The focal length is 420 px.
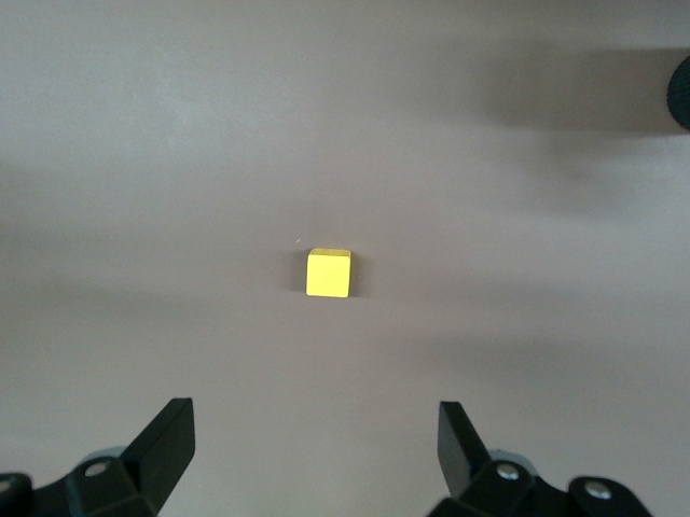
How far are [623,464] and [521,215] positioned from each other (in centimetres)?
37.7

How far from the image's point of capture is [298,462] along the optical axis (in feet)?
1.933

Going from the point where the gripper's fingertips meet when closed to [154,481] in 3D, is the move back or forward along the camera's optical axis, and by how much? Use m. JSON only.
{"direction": "back", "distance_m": 0.044}

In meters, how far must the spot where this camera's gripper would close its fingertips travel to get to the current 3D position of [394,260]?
0.377

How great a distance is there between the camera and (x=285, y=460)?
0.589 m

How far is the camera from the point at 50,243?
0.543 metres

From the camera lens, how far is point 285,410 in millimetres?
575

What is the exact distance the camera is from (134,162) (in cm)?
51.9

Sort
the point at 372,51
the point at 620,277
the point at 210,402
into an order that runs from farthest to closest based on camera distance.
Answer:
1. the point at 210,402
2. the point at 620,277
3. the point at 372,51

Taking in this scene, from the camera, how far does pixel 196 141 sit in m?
0.511

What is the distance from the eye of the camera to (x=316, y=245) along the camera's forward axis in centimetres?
53.0

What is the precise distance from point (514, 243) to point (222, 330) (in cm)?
39.4

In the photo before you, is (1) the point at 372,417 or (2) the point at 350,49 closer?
(2) the point at 350,49

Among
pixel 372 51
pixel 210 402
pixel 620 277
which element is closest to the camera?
pixel 372 51

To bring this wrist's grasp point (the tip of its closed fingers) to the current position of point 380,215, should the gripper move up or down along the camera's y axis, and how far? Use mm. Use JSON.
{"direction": "up", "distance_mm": 115}

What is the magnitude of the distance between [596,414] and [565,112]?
395 mm

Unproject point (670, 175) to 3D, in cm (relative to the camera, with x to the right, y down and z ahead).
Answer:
(38.7, -10.2, 49.6)

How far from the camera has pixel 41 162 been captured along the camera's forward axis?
1.717 feet

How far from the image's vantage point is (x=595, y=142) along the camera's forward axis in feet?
1.616

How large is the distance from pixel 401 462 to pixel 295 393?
0.586ft

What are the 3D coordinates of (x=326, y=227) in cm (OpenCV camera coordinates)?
(-2.7, -4.1, 52.5)

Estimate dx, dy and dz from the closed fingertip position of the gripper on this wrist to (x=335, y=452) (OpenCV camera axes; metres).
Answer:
(-0.006, 0.211, 0.420)

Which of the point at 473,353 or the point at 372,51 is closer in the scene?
the point at 372,51

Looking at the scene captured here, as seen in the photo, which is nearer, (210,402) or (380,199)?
(380,199)

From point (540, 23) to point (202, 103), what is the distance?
1.332 feet

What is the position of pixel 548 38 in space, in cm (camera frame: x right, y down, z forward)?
(23.0, -25.5, 47.4)

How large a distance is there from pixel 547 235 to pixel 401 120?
0.229 m
